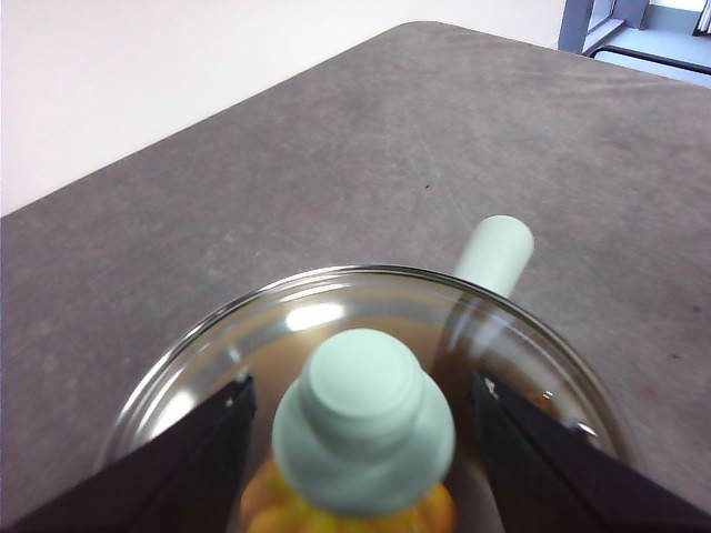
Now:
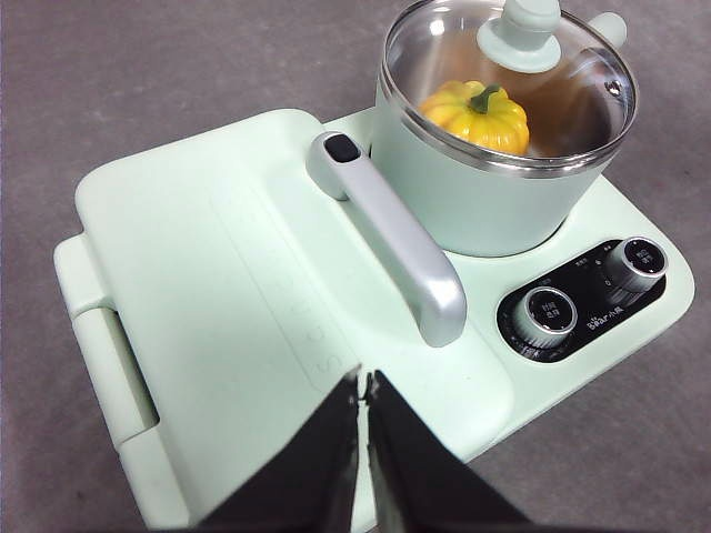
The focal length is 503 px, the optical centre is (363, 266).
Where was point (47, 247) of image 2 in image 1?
out of view
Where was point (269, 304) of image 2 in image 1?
out of view
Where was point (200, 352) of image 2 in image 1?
out of view
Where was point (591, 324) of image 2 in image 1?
out of view
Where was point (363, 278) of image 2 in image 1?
out of view
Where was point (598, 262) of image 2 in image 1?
out of view
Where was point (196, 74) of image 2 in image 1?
out of view
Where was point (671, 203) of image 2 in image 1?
[683, 419]
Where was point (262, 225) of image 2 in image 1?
out of view
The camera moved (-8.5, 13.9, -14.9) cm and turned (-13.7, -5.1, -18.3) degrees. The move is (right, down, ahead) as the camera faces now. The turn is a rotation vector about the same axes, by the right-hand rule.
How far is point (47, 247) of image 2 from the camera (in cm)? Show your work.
In image 1: out of view, so can't triangulate
Estimated depth ≈ 37.8 cm
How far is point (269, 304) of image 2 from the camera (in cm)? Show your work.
In image 1: out of view, so can't triangulate
Estimated depth ≈ 27.3 cm
